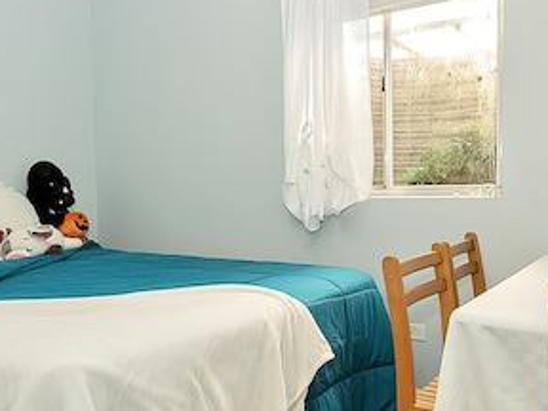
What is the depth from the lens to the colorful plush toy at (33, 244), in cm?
289.1
